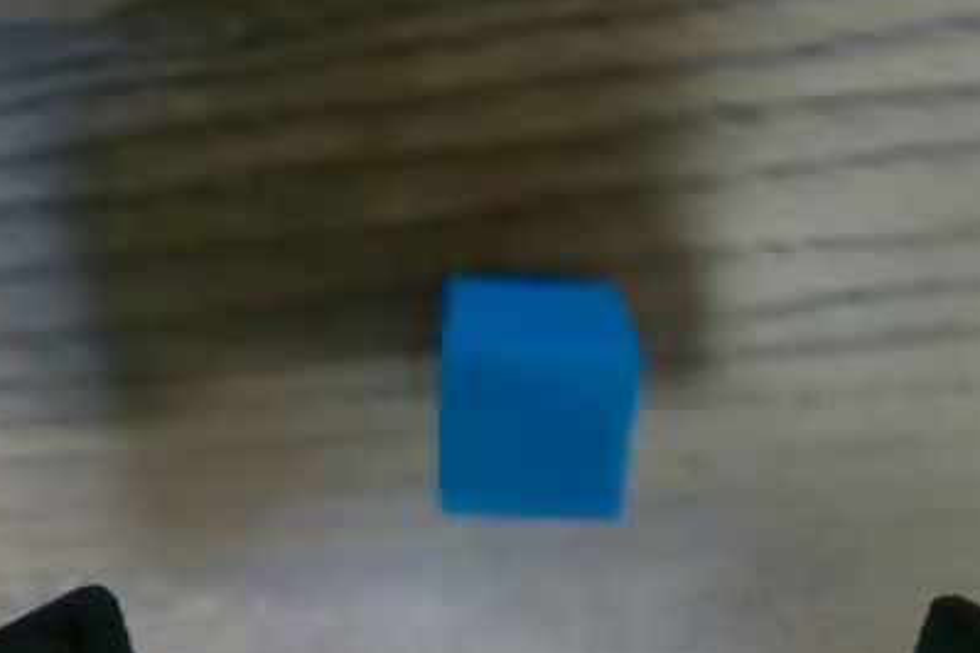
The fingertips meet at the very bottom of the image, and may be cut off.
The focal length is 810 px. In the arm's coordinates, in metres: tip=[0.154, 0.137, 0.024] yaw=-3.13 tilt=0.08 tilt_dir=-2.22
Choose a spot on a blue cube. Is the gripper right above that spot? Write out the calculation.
Blue cube: at (539, 381)
Where the gripper would land: (511, 466)
Gap right in the image: about 0.002 m
Gap up in the image: about 0.028 m
Image right, in the arm's axes = (cos(yaw), sin(yaw)) = (cos(-3.13), sin(-3.13)) = (-1.000, -0.012)
Image up, in the arm's axes = (-sin(yaw), cos(yaw)) = (0.012, -1.000)
Move = gap right * image right + gap up * image up = 0.002 * (-1.000, -0.012) + 0.028 * (0.012, -1.000) = (-0.002, -0.028) m
Goal = tip + move = (0.154, 0.137) + (-0.002, -0.028) = (0.152, 0.109) m
Length of the move = sqrt((-0.002)^2 + (-0.028)^2) = 0.028 m
Lined up (within 0.02 m)? 0.028 >= 0.02, so no
